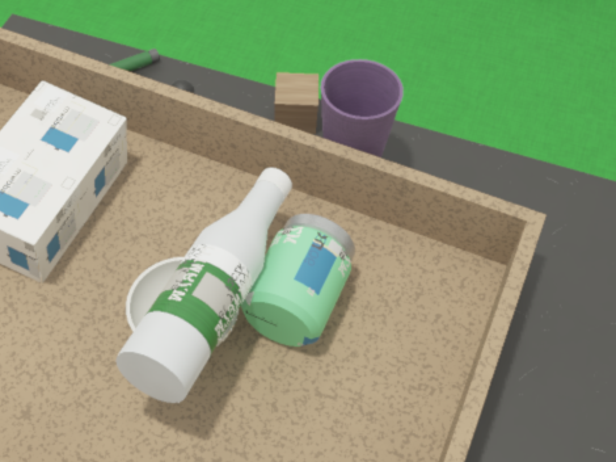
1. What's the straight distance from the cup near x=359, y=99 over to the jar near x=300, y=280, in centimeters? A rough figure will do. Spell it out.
twenty-two centimetres
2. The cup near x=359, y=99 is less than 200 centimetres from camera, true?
yes
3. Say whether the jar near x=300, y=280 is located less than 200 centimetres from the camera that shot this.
yes
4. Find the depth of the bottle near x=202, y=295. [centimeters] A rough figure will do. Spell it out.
sixty-five centimetres
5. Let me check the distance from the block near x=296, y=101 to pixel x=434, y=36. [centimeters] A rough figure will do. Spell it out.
one hundred twenty-nine centimetres
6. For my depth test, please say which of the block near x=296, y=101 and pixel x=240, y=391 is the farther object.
the block near x=296, y=101
